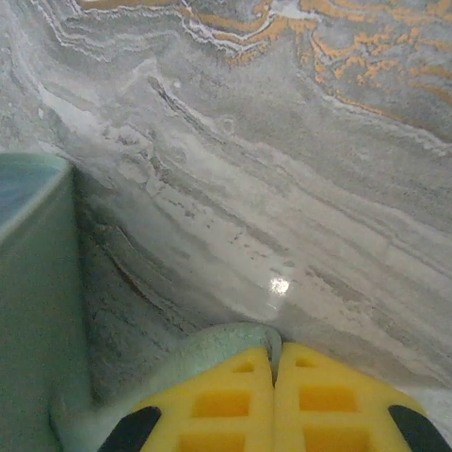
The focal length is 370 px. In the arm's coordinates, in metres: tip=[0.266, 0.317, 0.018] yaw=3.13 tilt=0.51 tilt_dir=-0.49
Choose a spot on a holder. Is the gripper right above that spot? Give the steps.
Holder: at (214, 344)
Going straight down, the gripper lands at: (279, 358)
Error right in the image ≈ -0.018 m
Error up in the image ≈ 0.001 m
Image right, in the arm's axes = (cos(yaw), sin(yaw)) = (cos(3.13), sin(3.13)) = (-1.000, 0.012)
Image up, in the arm's axes = (-sin(yaw), cos(yaw)) = (-0.012, -1.000)
Move = error right × image right + error up × image up = -0.018 × (-1.000, 0.012) + 0.001 × (-0.012, -1.000) = (0.018, -0.001) m
New position = tip + move = (0.266, 0.317) + (0.018, -0.001) = (0.284, 0.316) m
Distance to move = √(0.018² + (-0.001)²) = 0.018 m
Lined up (within 0.02 m)? 0.018 < 0.02, so yes
